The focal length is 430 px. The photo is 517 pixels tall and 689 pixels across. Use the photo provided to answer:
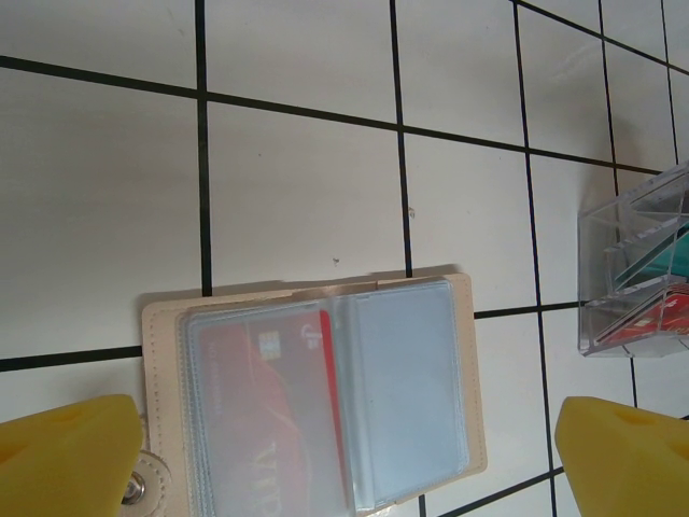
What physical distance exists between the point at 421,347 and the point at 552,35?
0.242 metres

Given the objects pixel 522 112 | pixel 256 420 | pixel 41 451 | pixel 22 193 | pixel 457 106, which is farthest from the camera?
pixel 522 112

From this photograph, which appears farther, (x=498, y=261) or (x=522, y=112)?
(x=522, y=112)

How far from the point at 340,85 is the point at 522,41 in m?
0.149

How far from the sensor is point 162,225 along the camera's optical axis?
6.32 inches

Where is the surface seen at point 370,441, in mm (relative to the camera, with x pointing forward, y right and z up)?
(188, 13, -80)

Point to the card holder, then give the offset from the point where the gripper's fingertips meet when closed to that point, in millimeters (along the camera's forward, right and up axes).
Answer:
[312,399], offset (83, -14, -23)

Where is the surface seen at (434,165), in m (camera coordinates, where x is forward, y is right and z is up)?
(0.229, 0.049, 0.051)

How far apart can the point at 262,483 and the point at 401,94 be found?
0.193 m

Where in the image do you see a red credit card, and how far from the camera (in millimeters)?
(269,409), 168 millimeters

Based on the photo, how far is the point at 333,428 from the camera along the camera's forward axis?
7.09 inches

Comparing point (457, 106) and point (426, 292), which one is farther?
point (457, 106)

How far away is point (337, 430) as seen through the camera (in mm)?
181

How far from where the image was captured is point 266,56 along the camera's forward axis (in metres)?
0.186

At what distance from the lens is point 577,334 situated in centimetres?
27.8

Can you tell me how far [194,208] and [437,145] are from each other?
13.4 centimetres

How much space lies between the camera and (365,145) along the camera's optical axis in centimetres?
20.8

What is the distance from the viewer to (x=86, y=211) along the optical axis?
0.488 feet

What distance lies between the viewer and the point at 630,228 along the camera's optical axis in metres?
0.269
